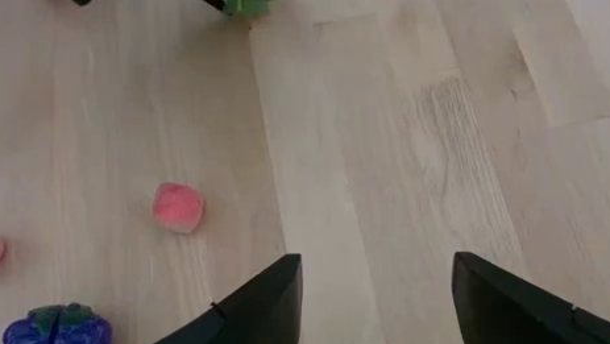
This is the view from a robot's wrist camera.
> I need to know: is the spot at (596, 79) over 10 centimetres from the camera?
Yes
